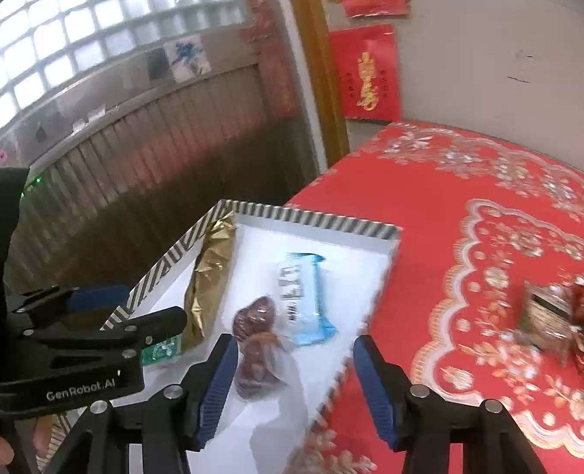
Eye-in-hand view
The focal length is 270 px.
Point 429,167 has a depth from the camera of 0.37m.
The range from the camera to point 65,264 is 0.31m.
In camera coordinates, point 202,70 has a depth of 0.40m.
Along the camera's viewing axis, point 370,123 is 0.66m out.
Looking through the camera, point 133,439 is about 0.05m away.
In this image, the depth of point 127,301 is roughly 0.23m.
